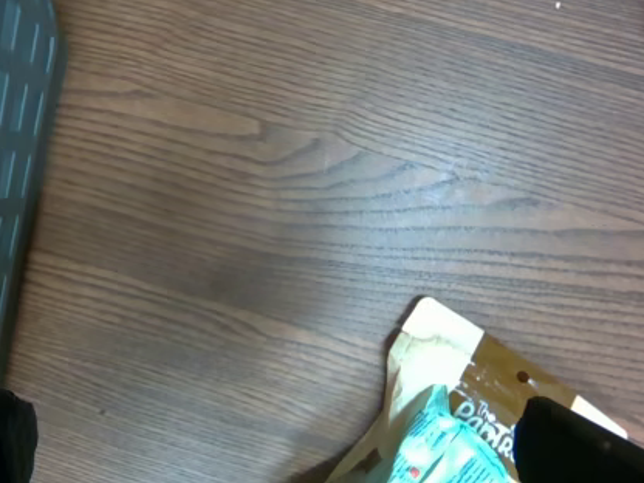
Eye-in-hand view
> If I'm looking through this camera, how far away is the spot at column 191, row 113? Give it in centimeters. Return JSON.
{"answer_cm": 32}
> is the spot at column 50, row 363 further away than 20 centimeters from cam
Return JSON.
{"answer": true}
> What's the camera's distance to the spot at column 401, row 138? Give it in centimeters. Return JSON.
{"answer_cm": 33}
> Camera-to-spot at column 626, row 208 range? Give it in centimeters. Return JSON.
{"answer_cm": 34}
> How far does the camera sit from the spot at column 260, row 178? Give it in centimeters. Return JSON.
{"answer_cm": 32}
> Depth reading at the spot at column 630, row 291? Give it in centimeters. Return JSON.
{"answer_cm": 35}
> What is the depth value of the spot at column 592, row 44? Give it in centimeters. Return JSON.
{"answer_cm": 33}
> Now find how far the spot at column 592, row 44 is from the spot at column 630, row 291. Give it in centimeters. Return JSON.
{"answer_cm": 16}
